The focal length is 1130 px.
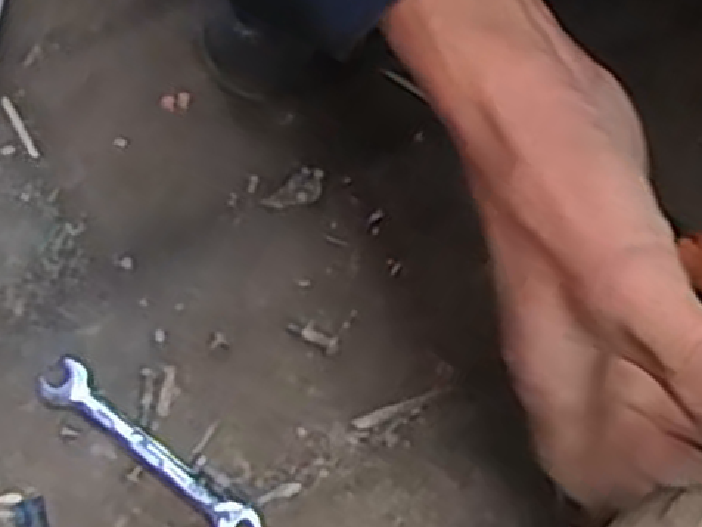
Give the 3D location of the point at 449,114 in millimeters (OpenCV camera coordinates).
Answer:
(29, -44, 329)

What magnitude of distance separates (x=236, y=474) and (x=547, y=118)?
0.22 meters

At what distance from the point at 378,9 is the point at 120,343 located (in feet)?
0.71

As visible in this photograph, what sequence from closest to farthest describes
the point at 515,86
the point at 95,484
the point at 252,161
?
the point at 515,86 < the point at 95,484 < the point at 252,161

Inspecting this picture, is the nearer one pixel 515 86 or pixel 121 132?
pixel 515 86

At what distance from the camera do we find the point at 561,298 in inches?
12.64

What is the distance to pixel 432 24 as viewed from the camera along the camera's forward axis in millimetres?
325

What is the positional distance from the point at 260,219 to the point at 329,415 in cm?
9.9

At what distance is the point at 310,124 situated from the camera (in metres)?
0.53

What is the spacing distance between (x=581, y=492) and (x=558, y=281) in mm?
94

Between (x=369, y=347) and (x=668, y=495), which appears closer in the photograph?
(x=668, y=495)

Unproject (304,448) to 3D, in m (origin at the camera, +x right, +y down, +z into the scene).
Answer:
(-0.019, 0.076, 0.468)

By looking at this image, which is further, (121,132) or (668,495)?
(121,132)

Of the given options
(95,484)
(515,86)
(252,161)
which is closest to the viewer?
(515,86)

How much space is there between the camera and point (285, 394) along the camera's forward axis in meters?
0.48

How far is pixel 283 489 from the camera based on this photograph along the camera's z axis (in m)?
0.46

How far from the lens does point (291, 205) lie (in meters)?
0.51

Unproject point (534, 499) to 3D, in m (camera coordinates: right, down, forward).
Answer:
(0.073, 0.094, 0.445)

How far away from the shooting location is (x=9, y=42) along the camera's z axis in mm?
556

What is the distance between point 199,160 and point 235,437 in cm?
13.5

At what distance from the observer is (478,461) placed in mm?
457

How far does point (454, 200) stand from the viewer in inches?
19.82

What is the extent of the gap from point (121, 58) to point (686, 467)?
1.088ft
